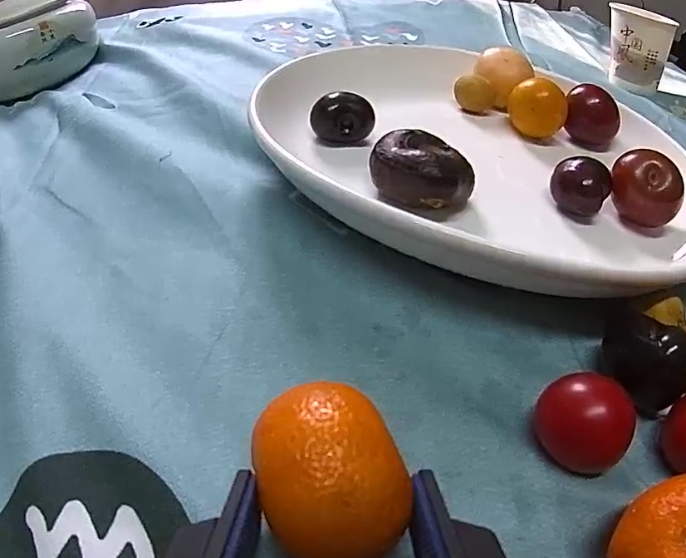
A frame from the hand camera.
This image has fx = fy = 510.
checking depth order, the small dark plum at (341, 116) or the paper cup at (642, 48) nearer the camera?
small dark plum
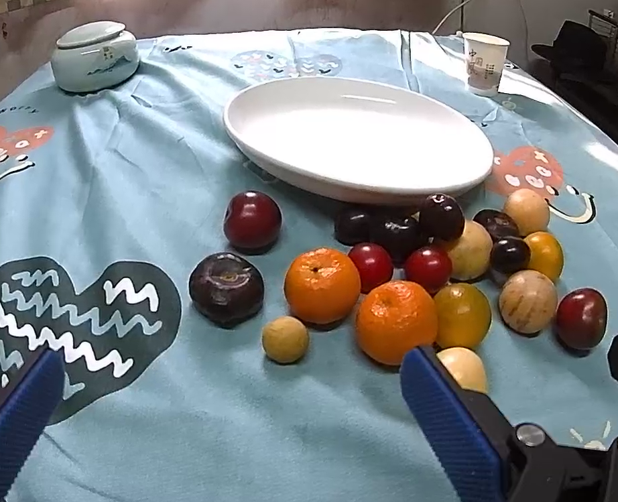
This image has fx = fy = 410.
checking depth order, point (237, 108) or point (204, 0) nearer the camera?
point (237, 108)
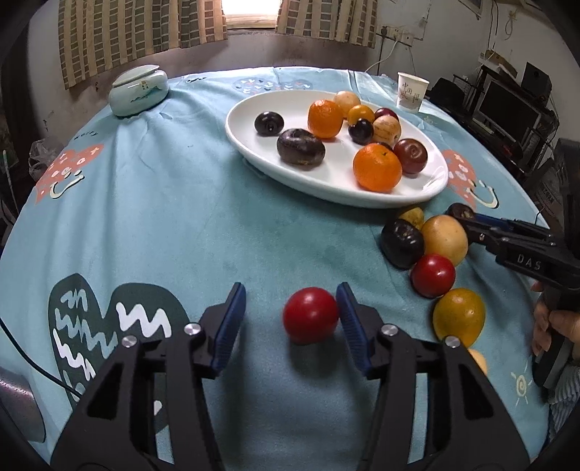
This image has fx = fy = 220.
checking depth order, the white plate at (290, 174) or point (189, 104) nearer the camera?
white plate at (290, 174)
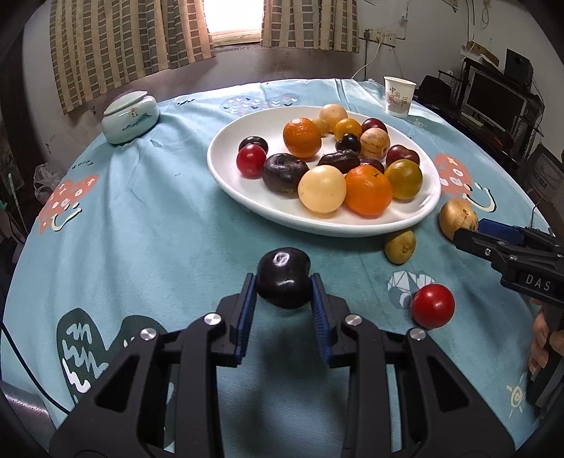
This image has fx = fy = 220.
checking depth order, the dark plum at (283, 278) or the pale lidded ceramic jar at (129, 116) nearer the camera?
dark plum
